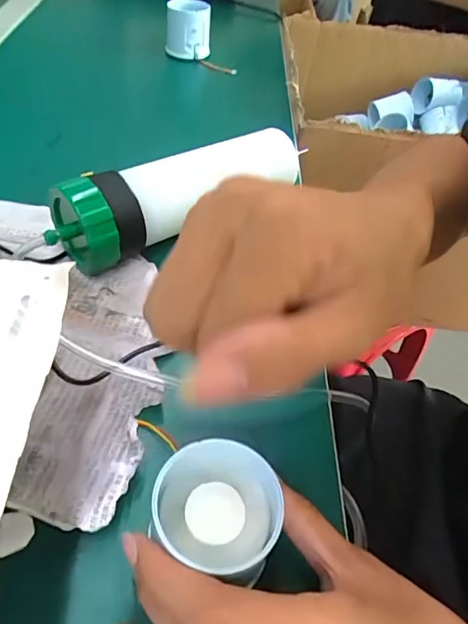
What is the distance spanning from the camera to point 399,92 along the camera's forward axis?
73.0cm

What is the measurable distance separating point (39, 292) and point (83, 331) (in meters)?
0.093

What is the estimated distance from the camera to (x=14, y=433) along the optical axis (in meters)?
0.144

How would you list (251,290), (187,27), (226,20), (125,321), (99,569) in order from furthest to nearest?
(226,20), (187,27), (125,321), (99,569), (251,290)

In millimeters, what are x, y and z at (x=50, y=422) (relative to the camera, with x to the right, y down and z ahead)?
(-94, 56, 235)

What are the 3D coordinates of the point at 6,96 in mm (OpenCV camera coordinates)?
(-327, -308, 658)

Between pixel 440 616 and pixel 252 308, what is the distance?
0.148 m

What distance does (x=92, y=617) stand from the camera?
194 millimetres

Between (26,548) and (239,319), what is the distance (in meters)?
0.158

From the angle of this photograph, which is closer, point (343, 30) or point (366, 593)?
point (366, 593)

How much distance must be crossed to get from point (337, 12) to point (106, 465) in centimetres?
222.2

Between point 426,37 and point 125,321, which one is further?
point 426,37

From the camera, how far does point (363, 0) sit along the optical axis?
2087mm

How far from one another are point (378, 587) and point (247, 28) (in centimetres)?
76.3

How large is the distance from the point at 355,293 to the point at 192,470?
0.108 meters

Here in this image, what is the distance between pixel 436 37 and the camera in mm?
734

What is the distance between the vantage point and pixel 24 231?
0.338m

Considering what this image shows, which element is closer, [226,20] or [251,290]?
[251,290]

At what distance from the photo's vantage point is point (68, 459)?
0.226 m

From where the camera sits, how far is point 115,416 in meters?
0.247

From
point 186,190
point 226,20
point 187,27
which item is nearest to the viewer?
point 186,190

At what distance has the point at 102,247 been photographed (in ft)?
0.957

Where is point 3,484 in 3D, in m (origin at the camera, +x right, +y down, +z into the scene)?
(-0.067, 0.050, 0.133)
